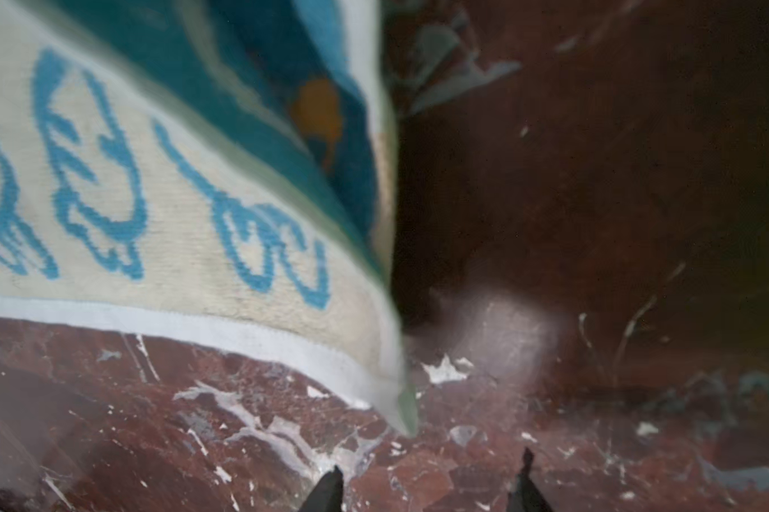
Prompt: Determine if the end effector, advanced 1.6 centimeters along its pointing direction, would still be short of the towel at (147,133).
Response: Yep

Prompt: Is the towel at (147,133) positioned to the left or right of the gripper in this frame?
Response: left

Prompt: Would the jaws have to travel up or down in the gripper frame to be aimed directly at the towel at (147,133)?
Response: Up

